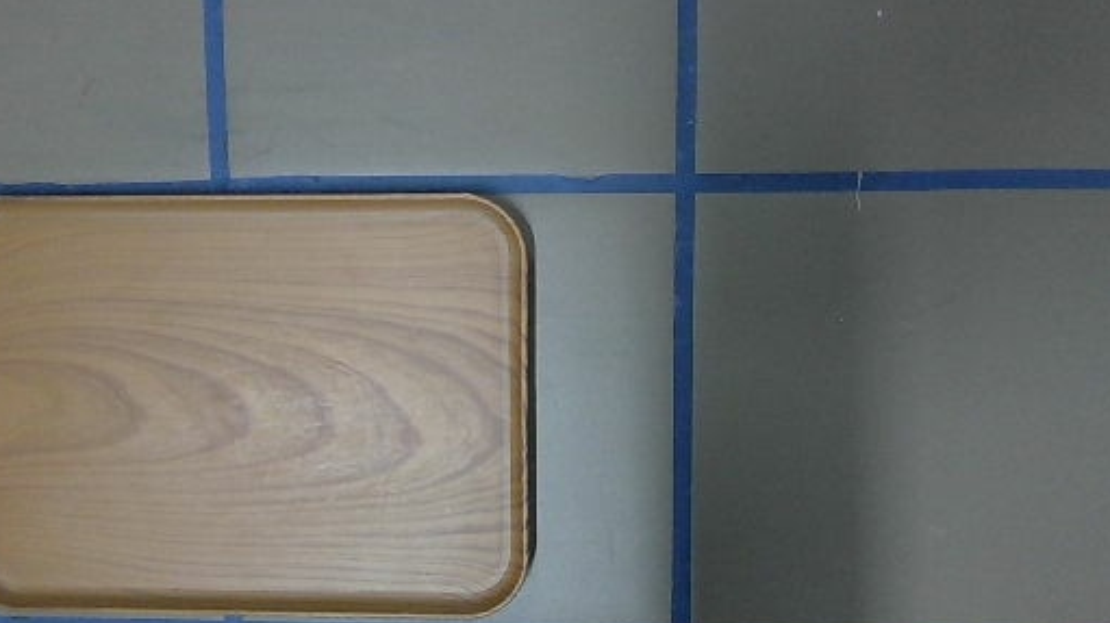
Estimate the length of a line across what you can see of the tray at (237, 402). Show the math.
True span ≈ 22.5 cm
Edges: (237, 199), (239, 616)
Span in pixels = sqrt((239 - 237)^2 + (616 - 199)^2) = 417 px
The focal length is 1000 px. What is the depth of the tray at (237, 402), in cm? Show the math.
Depth = focal length * true span / span in pixels = 1000 * 22.5 / 417 = 54.0 cm
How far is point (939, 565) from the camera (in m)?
0.52
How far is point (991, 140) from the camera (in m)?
0.50
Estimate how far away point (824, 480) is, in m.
0.52
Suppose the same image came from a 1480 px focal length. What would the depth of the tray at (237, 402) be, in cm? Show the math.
Depth = focal length * true span / span in pixels = 1480 * 22.5 / 417 = 79.9 cm
